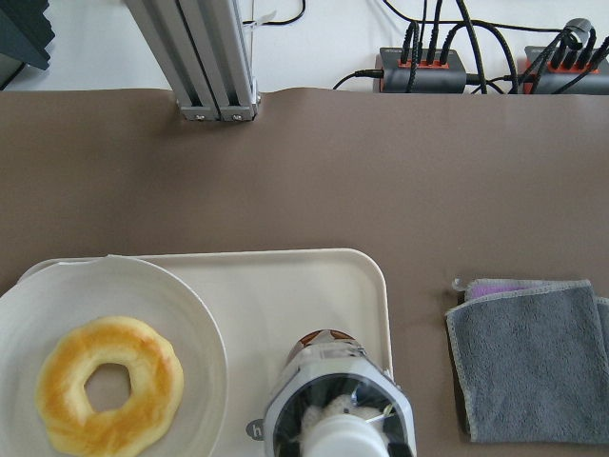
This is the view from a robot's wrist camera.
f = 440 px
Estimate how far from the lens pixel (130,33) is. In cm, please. It's 54.6 cm away.
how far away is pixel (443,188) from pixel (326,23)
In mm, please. Roughly 292 mm in a straight line.
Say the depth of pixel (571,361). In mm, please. About 356 mm from the camera.
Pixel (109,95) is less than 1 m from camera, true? yes
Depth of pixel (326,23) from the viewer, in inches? Approximately 21.9 in.
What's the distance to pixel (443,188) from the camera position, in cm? The camera is 39.6 cm from pixel (443,188).
